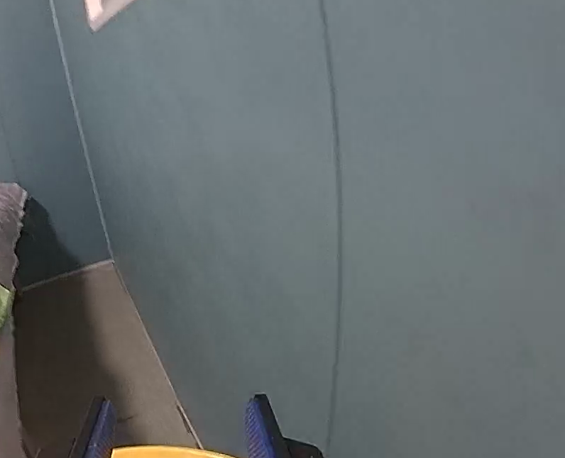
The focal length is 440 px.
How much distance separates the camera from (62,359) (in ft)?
3.745

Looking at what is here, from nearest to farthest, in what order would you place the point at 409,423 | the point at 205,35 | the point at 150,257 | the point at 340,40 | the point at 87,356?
the point at 340,40 < the point at 409,423 < the point at 205,35 < the point at 150,257 < the point at 87,356

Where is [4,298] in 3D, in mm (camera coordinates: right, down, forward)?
(-527, 123, 705)

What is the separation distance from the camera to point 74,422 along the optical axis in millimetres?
925

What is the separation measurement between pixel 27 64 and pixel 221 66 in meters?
1.370

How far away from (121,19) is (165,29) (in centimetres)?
18.0

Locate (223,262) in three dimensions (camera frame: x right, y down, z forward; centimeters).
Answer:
(-5.5, 3.2, 40.9)

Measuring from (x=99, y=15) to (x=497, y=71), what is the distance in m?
0.671

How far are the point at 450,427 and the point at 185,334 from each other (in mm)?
568

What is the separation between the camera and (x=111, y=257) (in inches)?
65.45

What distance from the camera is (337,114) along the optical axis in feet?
0.647

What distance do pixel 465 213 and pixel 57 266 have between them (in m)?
1.706

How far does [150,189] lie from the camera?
0.623 metres

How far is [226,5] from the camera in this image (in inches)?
9.96

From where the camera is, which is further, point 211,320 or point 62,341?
point 62,341

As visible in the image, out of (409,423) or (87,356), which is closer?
(409,423)

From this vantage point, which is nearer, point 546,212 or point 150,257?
point 546,212

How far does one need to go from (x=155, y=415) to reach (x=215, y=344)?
56.3cm

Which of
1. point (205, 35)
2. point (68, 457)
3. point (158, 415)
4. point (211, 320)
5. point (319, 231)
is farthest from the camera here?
point (158, 415)

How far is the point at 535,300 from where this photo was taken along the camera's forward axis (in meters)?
0.125

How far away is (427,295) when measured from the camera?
17.4 cm

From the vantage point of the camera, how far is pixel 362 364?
23.2 cm

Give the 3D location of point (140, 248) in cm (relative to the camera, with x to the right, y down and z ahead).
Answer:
(-30.5, 3.9, 90.6)
